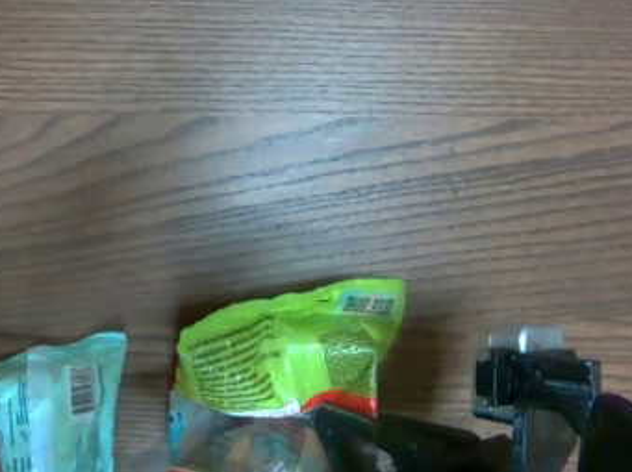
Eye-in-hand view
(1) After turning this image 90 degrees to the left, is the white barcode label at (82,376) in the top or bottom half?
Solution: Bottom
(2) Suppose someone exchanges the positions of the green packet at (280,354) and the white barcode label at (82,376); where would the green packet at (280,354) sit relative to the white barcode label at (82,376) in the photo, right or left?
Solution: Left
